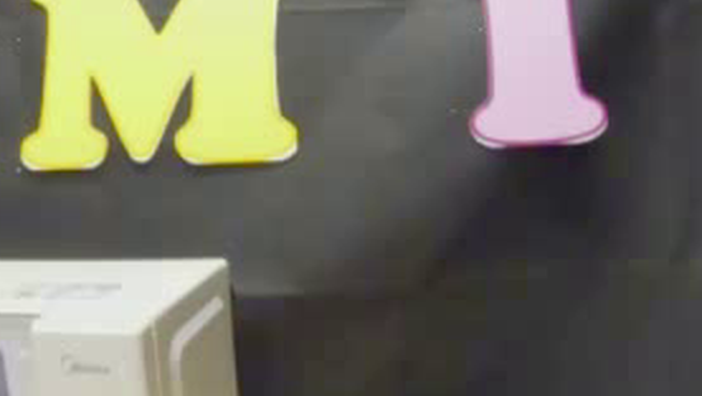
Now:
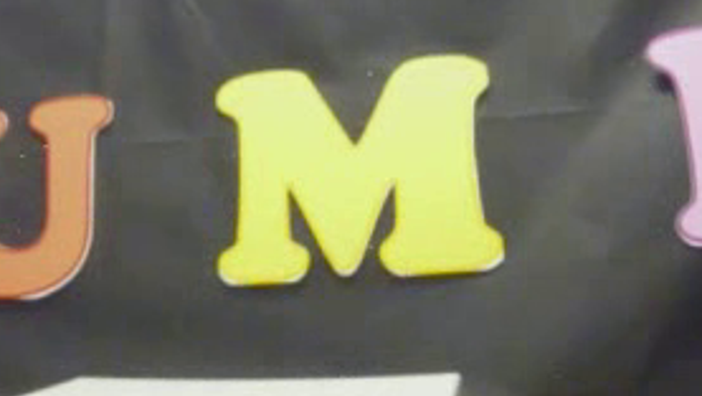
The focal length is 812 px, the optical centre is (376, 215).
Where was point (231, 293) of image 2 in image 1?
[33, 178]
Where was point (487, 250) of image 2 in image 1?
[281, 140]
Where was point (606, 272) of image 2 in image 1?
[399, 169]
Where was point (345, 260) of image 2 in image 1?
[142, 147]
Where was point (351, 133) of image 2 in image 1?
[155, 22]
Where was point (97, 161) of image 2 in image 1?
out of view
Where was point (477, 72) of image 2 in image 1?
out of view
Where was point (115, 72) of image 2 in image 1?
out of view
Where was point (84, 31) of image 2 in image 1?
out of view
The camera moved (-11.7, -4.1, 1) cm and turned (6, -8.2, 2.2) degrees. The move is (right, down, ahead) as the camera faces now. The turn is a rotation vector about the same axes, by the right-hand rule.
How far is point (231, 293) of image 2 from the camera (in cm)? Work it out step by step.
Same point in image 1: (33, 178)
Lens distortion: too large to triangulate
Depth by eye ≈ 102.3 cm
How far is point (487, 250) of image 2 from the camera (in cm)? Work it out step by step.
Same point in image 1: (281, 140)
Lens distortion: too large to triangulate
Depth by eye ≈ 98.2 cm
